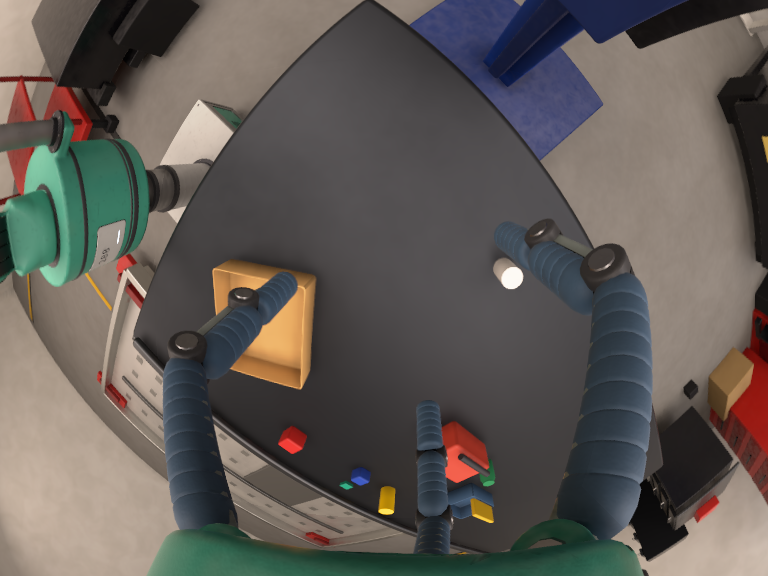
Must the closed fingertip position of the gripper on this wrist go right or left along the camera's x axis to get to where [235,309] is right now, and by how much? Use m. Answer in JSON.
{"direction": "left", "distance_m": 0.076}

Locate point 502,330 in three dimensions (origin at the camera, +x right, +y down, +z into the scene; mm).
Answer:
(222, 79, 514)

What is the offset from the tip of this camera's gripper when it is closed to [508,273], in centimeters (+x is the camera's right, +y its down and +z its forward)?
(17.8, -3.9, 25.6)

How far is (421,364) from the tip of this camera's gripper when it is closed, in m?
0.42

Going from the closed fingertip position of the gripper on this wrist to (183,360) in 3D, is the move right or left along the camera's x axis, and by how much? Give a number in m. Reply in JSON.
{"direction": "left", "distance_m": 0.077}

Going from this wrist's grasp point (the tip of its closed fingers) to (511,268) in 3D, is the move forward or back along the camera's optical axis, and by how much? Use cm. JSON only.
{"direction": "forward", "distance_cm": 25.2}

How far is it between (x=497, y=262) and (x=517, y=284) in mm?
54

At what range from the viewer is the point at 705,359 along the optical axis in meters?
1.42

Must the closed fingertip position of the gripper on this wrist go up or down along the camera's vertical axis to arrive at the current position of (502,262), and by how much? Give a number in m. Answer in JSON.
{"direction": "up", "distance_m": 0.059}

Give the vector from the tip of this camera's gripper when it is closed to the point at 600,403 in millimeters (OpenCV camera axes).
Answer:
(26, 4, -126)

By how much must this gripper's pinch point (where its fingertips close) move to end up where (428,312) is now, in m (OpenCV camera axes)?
(0.066, 0.026, 0.346)

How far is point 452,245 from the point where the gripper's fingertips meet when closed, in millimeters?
325

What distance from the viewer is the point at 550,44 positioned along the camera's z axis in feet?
1.63

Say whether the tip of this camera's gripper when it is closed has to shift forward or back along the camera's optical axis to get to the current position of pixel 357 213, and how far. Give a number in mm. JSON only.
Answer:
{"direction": "forward", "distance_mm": 291}

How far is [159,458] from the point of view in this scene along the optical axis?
260.2 centimetres

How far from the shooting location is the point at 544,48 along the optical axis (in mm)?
530

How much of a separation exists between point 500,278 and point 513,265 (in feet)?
0.10

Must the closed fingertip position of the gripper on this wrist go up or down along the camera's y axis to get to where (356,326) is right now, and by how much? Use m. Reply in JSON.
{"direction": "down", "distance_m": 0.054}

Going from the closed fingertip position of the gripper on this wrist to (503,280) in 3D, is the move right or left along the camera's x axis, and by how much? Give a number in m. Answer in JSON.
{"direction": "right", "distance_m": 0.171}
